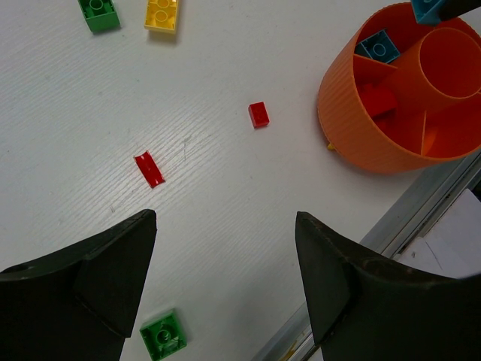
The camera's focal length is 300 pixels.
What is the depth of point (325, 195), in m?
0.33
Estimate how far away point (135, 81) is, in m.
0.31
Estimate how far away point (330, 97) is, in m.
0.28
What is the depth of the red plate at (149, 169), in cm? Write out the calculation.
Real size ≈ 3.4 cm
Edge pixels: (141, 154), (158, 185)
Apparent size = √((158 - 141)² + (185 - 154)²) = 35 px
Distance = focal length · real size / apparent size = 300 · 3.4 / 35 = 29.1 cm
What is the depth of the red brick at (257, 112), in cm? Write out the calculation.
Real size ≈ 2.7 cm
Edge pixels: (255, 103), (262, 127)
Apparent size = √((262 - 255)² + (127 - 103)²) = 25 px
Distance = focal length · real size / apparent size = 300 · 2.7 / 25 = 32.4 cm
